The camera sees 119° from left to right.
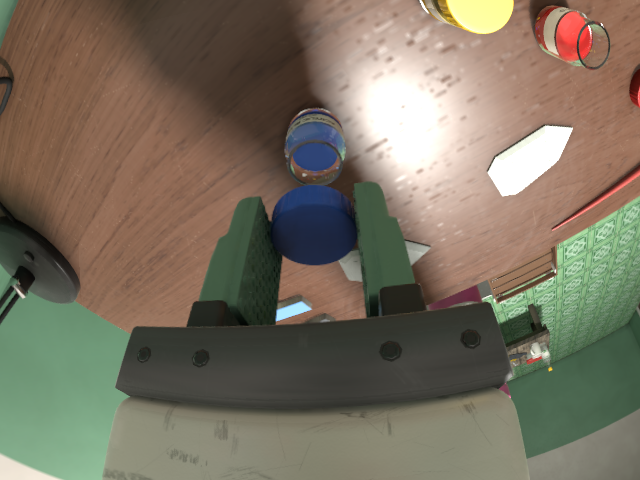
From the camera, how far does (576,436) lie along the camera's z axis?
7.393 feet

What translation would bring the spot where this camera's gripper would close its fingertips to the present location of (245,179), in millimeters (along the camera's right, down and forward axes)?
(-53, -38, 90)

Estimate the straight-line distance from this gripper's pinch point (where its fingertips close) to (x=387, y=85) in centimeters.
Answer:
10.7

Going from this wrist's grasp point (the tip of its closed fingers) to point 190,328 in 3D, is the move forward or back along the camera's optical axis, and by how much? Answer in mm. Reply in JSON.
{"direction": "back", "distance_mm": 60}

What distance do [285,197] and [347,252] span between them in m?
0.035

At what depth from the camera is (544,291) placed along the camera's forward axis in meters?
1.750

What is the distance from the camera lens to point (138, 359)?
0.216ft

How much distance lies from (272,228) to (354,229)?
0.107 ft

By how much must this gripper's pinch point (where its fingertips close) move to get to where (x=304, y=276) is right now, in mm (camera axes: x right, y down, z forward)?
(-13, 43, 173)

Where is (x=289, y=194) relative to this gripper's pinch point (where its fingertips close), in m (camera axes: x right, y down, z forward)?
(-0.010, -0.011, -0.011)

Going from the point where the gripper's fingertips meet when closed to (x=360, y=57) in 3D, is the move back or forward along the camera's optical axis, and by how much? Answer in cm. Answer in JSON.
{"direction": "forward", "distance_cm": 2.7}

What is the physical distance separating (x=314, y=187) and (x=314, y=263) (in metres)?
0.035

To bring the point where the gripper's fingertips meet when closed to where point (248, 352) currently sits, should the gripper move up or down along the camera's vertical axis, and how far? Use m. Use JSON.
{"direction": "down", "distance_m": 0.032}

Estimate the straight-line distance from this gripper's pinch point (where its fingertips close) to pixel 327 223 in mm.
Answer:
13

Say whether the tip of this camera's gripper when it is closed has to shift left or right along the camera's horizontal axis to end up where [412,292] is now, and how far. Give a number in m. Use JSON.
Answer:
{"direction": "right", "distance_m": 0.026}

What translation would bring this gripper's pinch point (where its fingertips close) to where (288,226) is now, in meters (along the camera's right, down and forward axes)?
(-0.010, 0.002, -0.011)

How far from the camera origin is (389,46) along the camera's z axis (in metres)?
0.152

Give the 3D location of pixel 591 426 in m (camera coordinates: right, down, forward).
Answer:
(3.318, 2.279, 2.187)

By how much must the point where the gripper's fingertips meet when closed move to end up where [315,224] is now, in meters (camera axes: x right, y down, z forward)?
(0.001, 0.001, -0.011)

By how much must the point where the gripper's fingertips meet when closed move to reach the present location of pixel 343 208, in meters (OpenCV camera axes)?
(0.011, -0.005, -0.015)
